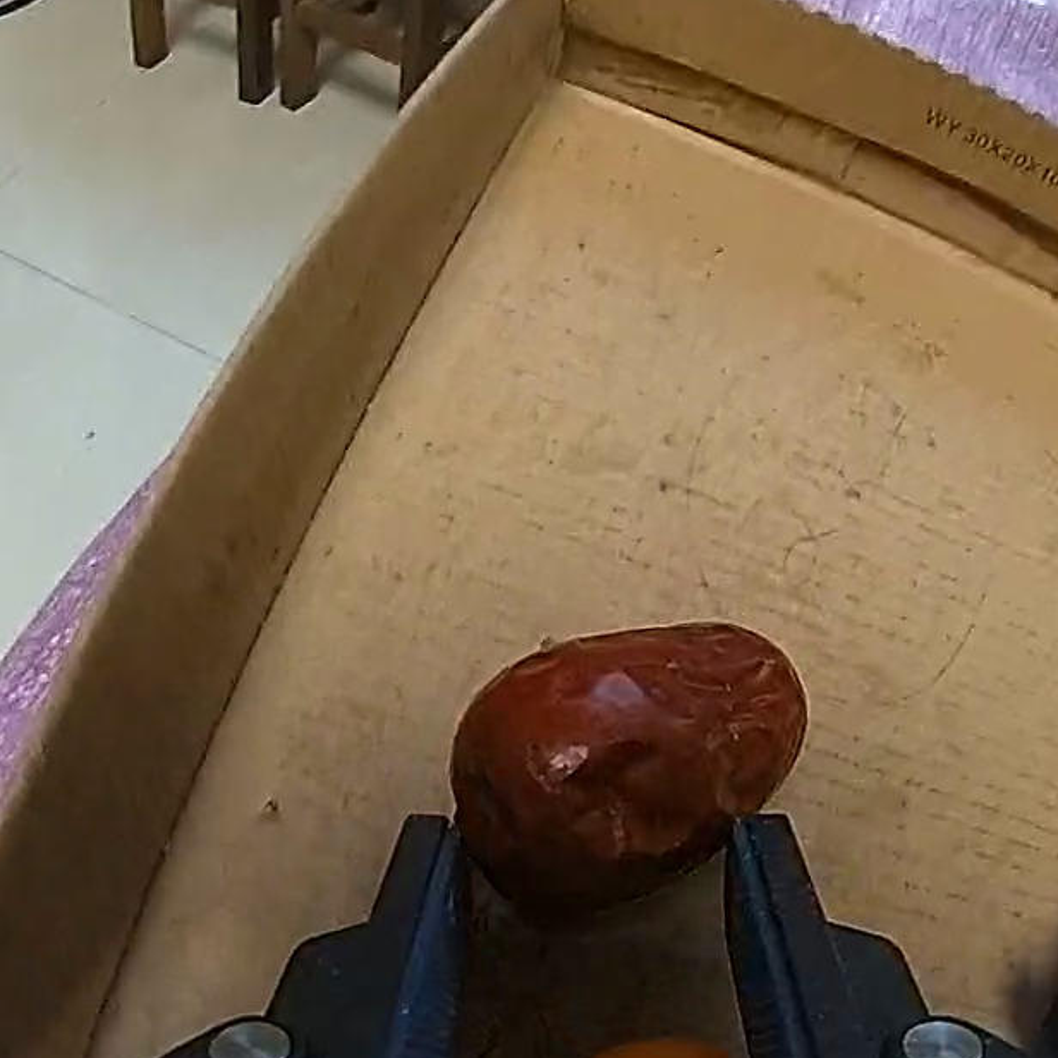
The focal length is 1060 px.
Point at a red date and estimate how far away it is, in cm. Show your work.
Pixel: (626, 763)
Endpoints: (576, 637), (683, 873)
Apparent size = √((683 − 576)² + (873 − 637)²) = 259 px
True size ≈ 2.9 cm
Distance = focal length × true size ÷ apparent size = 1060 × 2.9 ÷ 259 = 11.9 cm
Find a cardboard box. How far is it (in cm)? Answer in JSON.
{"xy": [1009, 179], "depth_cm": 20.4}
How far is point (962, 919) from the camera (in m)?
0.14
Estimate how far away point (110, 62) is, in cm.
133.1
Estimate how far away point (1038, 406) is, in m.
0.20
